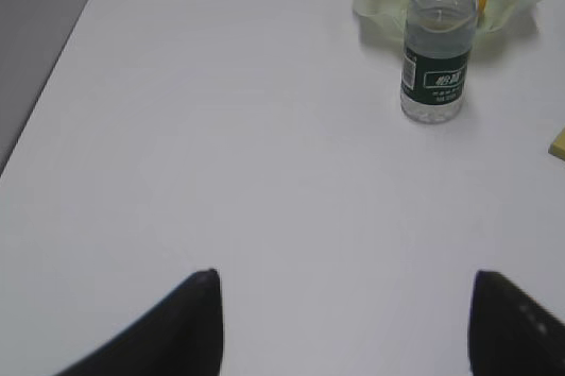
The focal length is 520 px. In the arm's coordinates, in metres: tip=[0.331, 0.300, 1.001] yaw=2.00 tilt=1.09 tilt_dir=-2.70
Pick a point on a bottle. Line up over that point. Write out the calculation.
Bottle: at (442, 17)
Going straight down, the gripper lands: below the picture
Offset right in the picture ≈ 0.081 m
Offset up in the picture ≈ 0.311 m
Picture right, in the arm's axes = (cos(yaw), sin(yaw)) = (cos(2.00), sin(2.00)) = (-0.416, 0.909)
Picture up, in the arm's axes = (-sin(yaw), cos(yaw)) = (-0.909, -0.416)
Move = offset right × picture right + offset up × picture up = 0.081 × (-0.416, 0.909) + 0.311 × (-0.909, -0.416) = (-0.316, -0.056) m
Target = tip + move = (0.331, 0.300) + (-0.316, -0.056) = (0.015, 0.244) m
Distance to move = √((-0.316)² + (-0.056)²) = 0.321 m
Lined up before moving (within 0.02 m)? 0.321 ≥ 0.02, so no
